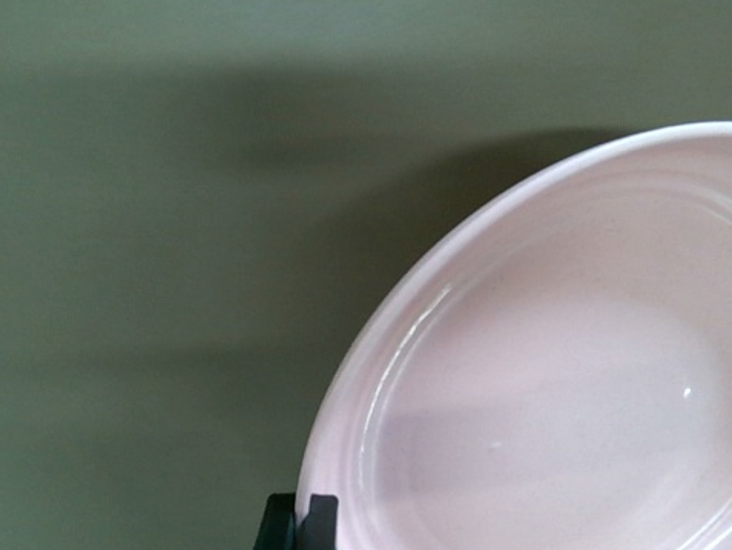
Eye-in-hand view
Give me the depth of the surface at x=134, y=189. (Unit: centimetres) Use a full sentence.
The estimated depth of the surface at x=134, y=189 from the camera is 19.3 cm.
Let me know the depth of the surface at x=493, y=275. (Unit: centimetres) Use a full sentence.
Measured from the camera, the surface at x=493, y=275 is 13.1 cm away.
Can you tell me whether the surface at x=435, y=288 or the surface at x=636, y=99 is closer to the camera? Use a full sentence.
Looking at the surface at x=435, y=288 and the surface at x=636, y=99, the camera sits closer to the surface at x=435, y=288.
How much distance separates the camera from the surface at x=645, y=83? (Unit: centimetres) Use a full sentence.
The depth of the surface at x=645, y=83 is 19.2 cm.
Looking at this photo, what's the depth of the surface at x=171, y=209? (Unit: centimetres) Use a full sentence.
Measured from the camera, the surface at x=171, y=209 is 19.6 cm away.
